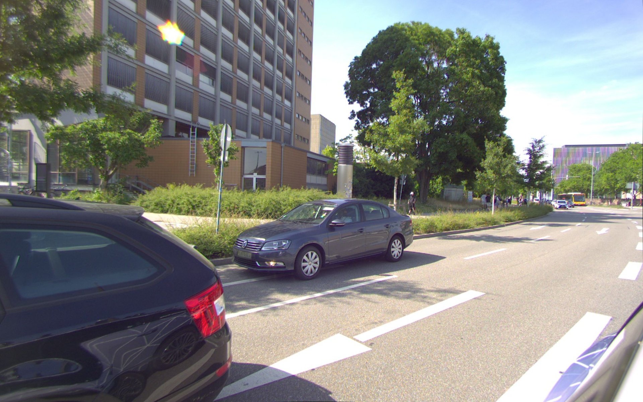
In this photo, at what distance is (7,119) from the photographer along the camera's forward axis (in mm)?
5907

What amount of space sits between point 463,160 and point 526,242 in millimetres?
24309

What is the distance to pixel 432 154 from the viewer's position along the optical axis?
30493mm

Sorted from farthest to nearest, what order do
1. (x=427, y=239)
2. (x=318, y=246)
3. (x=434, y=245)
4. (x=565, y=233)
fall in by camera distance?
(x=565, y=233) → (x=427, y=239) → (x=434, y=245) → (x=318, y=246)

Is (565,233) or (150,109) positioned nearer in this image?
(150,109)

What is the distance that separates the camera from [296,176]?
2877cm

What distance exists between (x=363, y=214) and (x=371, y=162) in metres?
5.91

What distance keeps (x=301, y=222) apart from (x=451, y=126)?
2820 centimetres

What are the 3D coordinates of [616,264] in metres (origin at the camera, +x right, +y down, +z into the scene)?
(7.05, 1.53, 7.84)

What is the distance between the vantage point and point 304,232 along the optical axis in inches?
240

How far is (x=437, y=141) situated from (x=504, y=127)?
22.6 feet

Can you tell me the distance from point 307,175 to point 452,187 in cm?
2572

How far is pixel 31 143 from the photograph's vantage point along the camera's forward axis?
88.1 ft

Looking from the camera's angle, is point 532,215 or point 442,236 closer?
point 442,236

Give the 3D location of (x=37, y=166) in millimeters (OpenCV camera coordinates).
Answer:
(-18610, -1945, 22143)

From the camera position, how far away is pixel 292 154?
28020 millimetres

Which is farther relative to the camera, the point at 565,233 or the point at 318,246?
the point at 565,233

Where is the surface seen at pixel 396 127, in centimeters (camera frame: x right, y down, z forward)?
(305, -259, 1284)

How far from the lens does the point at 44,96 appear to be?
532 cm

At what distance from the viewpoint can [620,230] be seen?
16.6 metres

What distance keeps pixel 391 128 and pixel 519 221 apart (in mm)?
14364

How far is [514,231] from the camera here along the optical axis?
52.2ft

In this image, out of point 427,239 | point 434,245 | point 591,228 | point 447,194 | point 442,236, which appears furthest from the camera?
point 447,194
